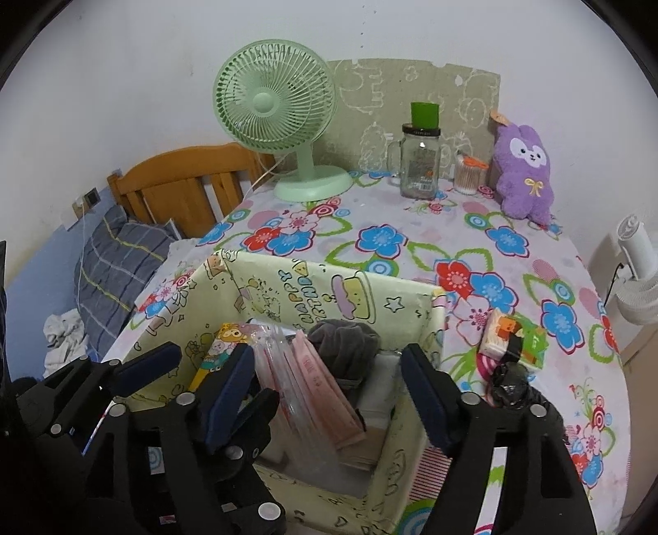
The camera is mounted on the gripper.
Given the grey cloth at (345, 345) and the cotton-swab pot at (469, 175), return the one closer to the camera. Tell me briefly.
Should be the grey cloth.
Estimate depth: the purple plush at (524, 176). Roughly is fine. Answer in a sentence.
It's 13 in away.
depth from camera for pixel (337, 209)
Roughly is fine. Answer in a sentence.
It's about 18 in away.
Depth-wise, which is further back, the yellow cartoon tissue pack at (217, 350) or pixel (166, 143)? Tell me briefly.
Pixel (166, 143), I'd say.
Could you work out the distance between the pale yellow cartoon-print storage box at (287, 283) and the grey cloth at (345, 345)? Roughly is fine. Tell me briefly.
Roughly 3 in.
camera to pixel (493, 261) distance pls
Roughly is fine. Tell me briefly.
12 in from the camera.
Measure the purple plush at (524, 176) to the small tissue pack at (532, 342), straight line. Roughly is fine. Tell me briefly.
Estimated: 14 in.
